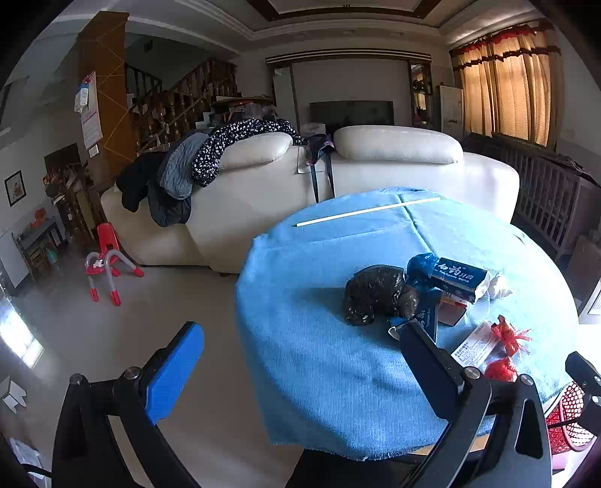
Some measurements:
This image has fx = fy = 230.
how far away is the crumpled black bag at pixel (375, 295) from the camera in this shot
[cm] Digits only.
33.1
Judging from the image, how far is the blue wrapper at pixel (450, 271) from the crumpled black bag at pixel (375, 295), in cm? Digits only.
12.4
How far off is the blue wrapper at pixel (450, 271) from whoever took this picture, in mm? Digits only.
292
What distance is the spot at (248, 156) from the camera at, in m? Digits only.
0.866
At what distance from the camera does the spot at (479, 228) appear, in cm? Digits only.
54.7
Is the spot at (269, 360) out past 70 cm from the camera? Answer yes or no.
no
